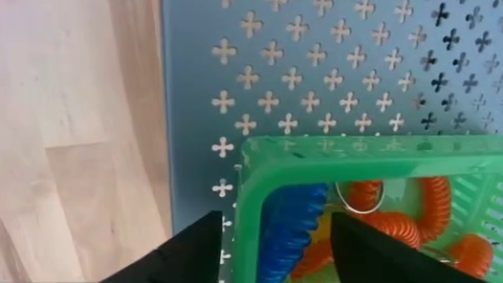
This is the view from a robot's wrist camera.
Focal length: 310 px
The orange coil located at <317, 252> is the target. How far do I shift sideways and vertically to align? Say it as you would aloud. Right by two centimetres, down by three centimetres.
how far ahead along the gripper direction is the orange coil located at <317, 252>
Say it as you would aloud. Three centimetres.
